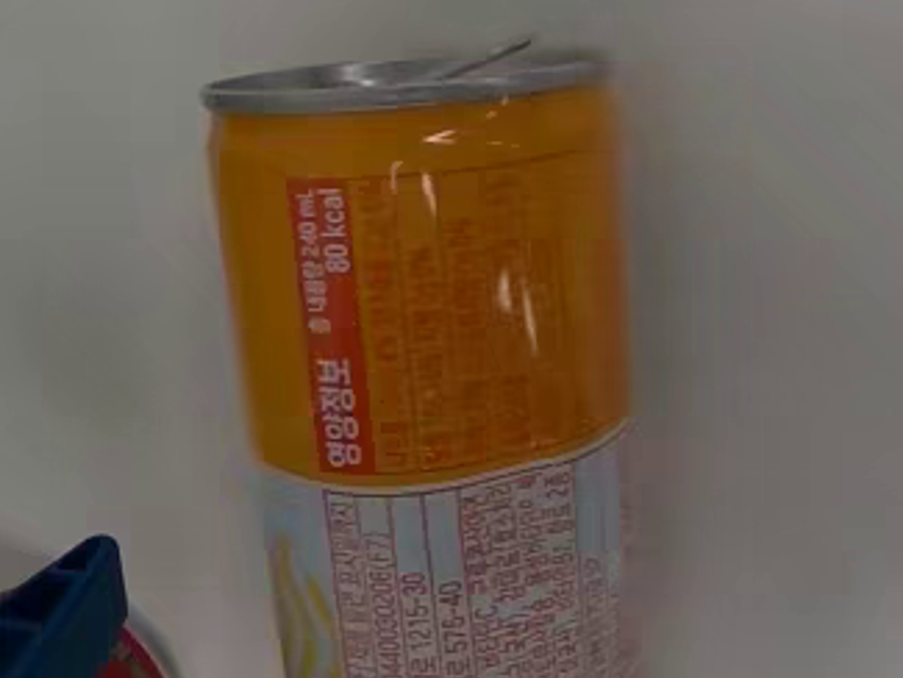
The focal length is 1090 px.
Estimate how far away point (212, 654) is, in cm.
20.8
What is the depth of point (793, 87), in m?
0.151
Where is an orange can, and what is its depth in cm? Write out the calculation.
Position in the image: (443, 548)
Edges: (270, 570), (625, 537)
Size in pixels = √((625 − 270)² + (570 − 537)²) = 357 px
Real size ≈ 4.5 cm
Distance from the camera = focal length × real size ÷ size in pixels = 1090 × 4.5 ÷ 357 = 13.7 cm
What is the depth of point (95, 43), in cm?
18.4
